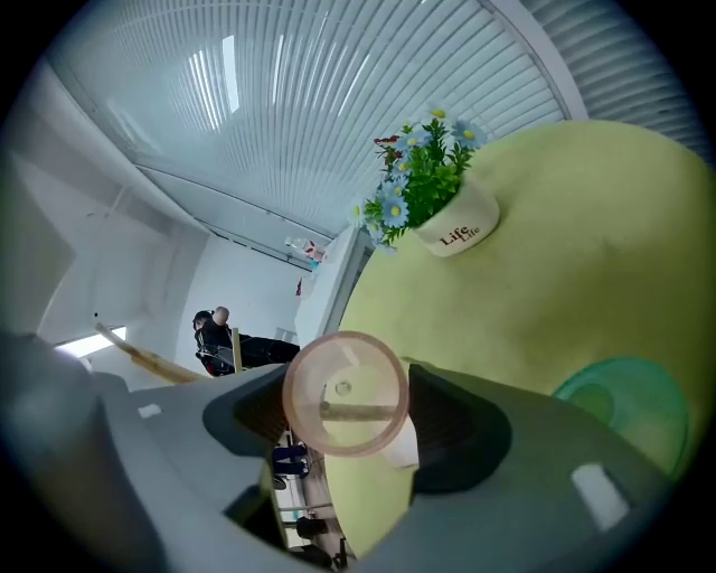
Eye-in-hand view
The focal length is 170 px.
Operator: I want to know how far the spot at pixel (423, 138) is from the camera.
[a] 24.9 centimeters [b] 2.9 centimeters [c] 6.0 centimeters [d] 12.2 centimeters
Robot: [d] 12.2 centimeters
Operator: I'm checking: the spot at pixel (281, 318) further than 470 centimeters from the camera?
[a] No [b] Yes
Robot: [a] No
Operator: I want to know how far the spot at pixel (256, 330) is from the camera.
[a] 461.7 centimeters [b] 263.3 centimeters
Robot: [b] 263.3 centimeters
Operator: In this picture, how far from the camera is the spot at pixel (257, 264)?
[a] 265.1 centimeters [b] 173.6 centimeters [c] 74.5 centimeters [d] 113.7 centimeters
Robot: [a] 265.1 centimeters
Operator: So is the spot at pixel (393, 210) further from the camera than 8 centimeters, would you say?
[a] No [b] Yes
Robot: [b] Yes
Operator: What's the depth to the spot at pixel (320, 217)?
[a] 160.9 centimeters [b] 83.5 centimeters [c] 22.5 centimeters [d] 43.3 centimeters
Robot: [b] 83.5 centimeters
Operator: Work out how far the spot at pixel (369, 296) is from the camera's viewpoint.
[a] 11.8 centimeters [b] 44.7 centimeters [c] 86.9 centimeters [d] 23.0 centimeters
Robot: [b] 44.7 centimeters
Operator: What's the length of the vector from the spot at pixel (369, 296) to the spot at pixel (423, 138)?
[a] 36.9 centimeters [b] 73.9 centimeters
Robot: [a] 36.9 centimeters
